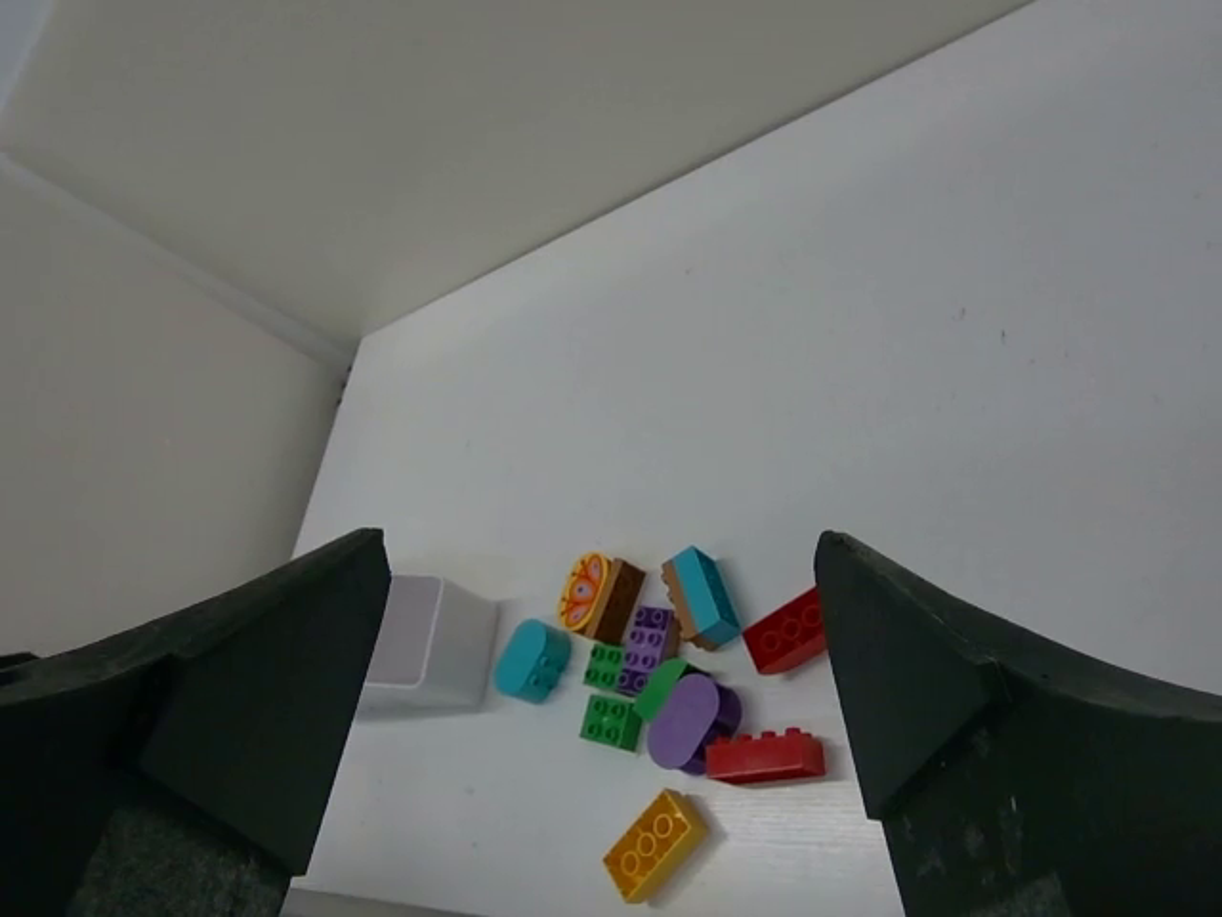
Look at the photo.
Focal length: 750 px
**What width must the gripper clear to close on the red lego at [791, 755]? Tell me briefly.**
It measures about 1 in.

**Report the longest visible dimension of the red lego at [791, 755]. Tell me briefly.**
I'd say 3 in.

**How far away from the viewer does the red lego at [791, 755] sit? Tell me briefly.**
Close to 17 in.

